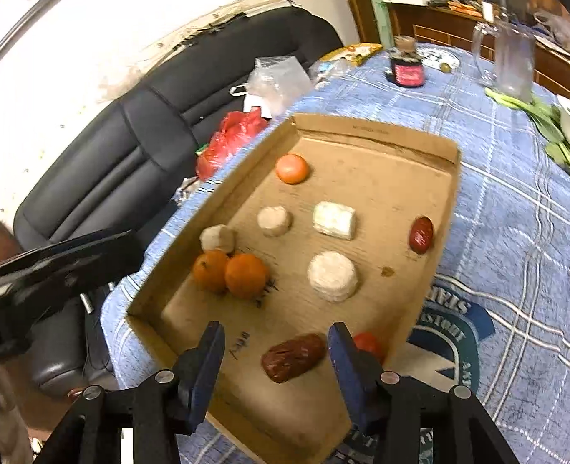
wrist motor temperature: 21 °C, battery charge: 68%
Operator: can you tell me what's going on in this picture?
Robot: a black gripper is held over an open cardboard box with small round and blocky items in it, on a table with a blue and white patterned cloth next to a black padded seat.
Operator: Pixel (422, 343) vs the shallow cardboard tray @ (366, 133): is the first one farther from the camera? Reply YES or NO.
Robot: NO
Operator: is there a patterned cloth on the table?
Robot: yes, there is
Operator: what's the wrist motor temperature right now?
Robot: the wrist motor is at 21 °c.
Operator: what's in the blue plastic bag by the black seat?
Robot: the bag there is red, and i can't tell what's in it
